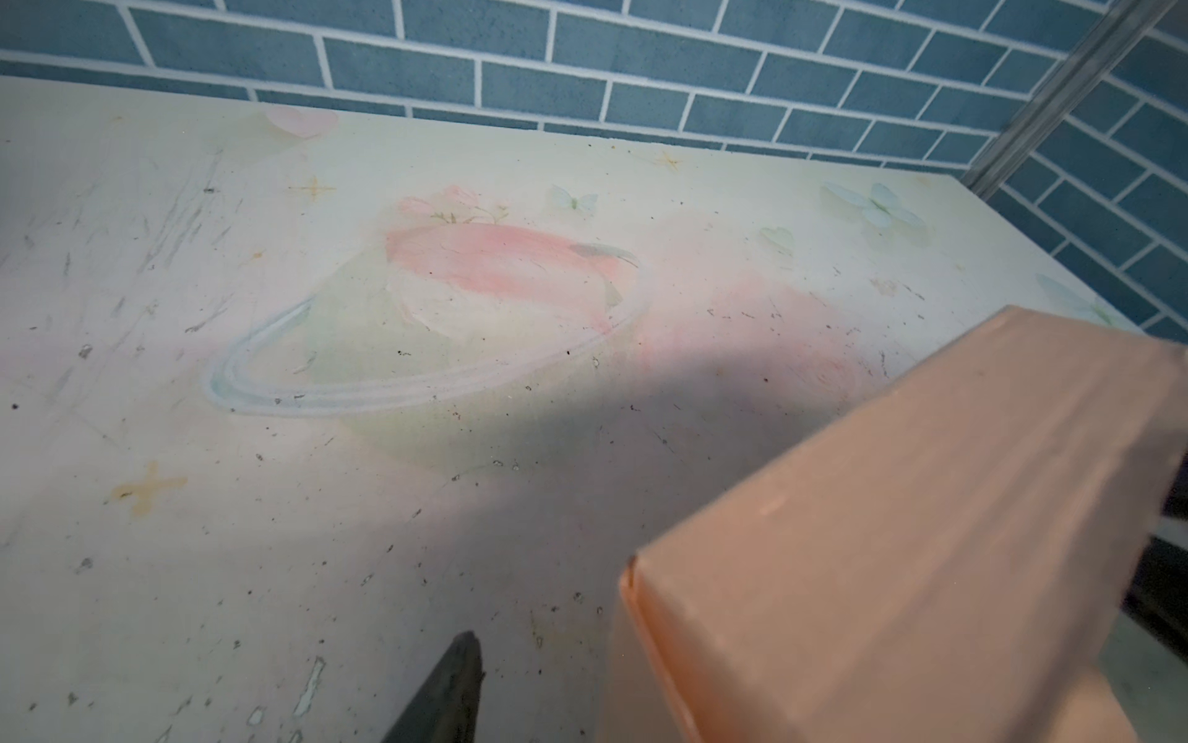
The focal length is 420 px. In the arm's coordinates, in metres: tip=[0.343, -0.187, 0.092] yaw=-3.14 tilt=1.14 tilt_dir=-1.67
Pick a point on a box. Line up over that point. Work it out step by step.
Box: at (955, 605)
Where the gripper would land: (534, 677)
Gap right in the picture ~ 0.053 m
Gap up in the picture ~ -0.002 m
Picture right, in the arm's axes = (cos(yaw), sin(yaw)) = (cos(-3.14), sin(-3.14)) = (-1.000, -0.002)
Picture up, in the arm's axes = (-sin(yaw), cos(yaw)) = (0.002, -1.000)
Move = gap right * picture right + gap up * picture up = 0.053 * (-1.000, -0.002) + (-0.002) * (0.002, -1.000) = (-0.053, 0.002) m
New position = tip + move = (0.343, -0.187) + (-0.053, 0.002) = (0.290, -0.185) m
Distance to move = sqrt((-0.053)**2 + 0.002**2) = 0.053 m
Lined up before moving (within 0.02 m)? 0.053 >= 0.02, so no
